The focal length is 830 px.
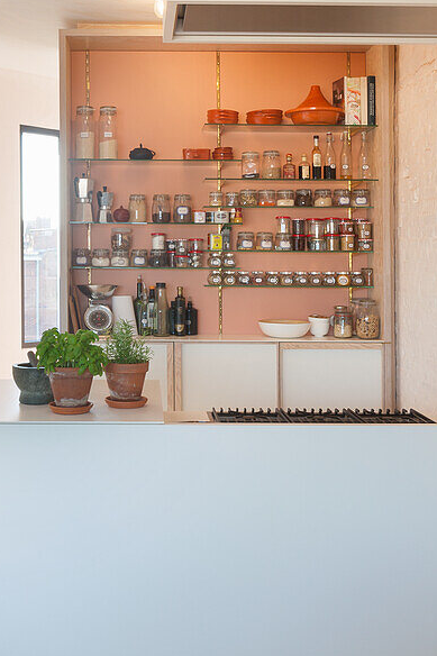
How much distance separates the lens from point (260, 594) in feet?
8.37

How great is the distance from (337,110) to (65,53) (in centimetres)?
155

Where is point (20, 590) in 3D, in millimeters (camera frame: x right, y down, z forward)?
(-591, 781, 2490)

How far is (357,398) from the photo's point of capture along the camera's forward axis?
4.55 m

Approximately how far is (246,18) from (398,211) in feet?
6.04

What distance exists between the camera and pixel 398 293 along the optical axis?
454 centimetres

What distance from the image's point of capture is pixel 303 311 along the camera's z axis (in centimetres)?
494

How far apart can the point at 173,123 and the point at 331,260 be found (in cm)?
123

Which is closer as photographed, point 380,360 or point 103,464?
point 103,464

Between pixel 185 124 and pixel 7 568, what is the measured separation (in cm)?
307

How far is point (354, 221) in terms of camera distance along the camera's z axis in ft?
15.8

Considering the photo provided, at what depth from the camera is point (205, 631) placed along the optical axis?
2538 mm

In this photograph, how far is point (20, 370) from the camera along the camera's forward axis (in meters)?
2.69

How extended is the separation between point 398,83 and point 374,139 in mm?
337

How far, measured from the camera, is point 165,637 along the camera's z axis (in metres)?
2.53

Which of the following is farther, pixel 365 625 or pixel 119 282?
pixel 119 282

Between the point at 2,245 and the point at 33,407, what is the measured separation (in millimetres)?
3615

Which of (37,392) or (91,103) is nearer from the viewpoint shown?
(37,392)

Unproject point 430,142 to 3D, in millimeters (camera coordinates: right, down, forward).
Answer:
(968, -854, 3873)

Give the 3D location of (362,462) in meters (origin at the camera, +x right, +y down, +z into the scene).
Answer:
(0.43, 0.40, 2.57)

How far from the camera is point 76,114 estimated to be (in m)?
4.72
